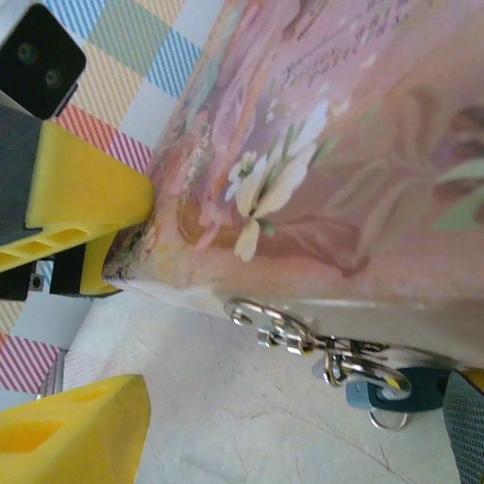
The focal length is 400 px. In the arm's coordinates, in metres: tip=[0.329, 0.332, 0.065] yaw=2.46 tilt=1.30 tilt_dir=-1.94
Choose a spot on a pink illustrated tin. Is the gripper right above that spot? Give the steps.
Pink illustrated tin: at (396, 151)
Where the gripper would land: (426, 434)
Gap right in the image ≈ 0.054 m (measured in the arm's xy plane; from this camera angle, the point appears left of the landing spot)
Gap up in the image ≈ 0.009 m
Image right, in the arm's axes = (cos(yaw), sin(yaw)) = (cos(2.46), sin(2.46)) = (-0.777, 0.630)
Image up, in the arm's axes = (-sin(yaw), cos(yaw)) = (-0.630, -0.777)
Move = gap right * image right + gap up * image up = 0.054 * (-0.777, 0.630) + 0.009 * (-0.630, -0.777) = (-0.048, 0.027) m
Target = tip + move = (0.329, 0.332) + (-0.048, 0.027) = (0.281, 0.359) m
Length of the move = sqrt((-0.048)^2 + 0.027^2) = 0.055 m
Lined up (within 0.02 m)? 0.055 >= 0.02, so no
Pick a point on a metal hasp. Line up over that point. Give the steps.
Metal hasp: at (281, 329)
Where the gripper would land: (426, 434)
Gap right in the image ≈ 0.019 m (measured in the arm's xy plane; from this camera angle, the point appears left of the landing spot)
Gap up in the image ≈ 0.002 m
Image right, in the arm's axes = (cos(yaw), sin(yaw)) = (cos(2.46), sin(2.46)) = (-0.777, 0.630)
Image up, in the arm's axes = (-sin(yaw), cos(yaw)) = (-0.630, -0.777)
Move = gap right * image right + gap up * image up = 0.019 * (-0.777, 0.630) + 0.002 * (-0.630, -0.777) = (-0.016, 0.010) m
Target = tip + move = (0.329, 0.332) + (-0.016, 0.010) = (0.313, 0.342) m
Length of the move = sqrt((-0.016)^2 + 0.010^2) = 0.019 m
Lined up already (within 0.02 m)? 0.019 < 0.02, so yes
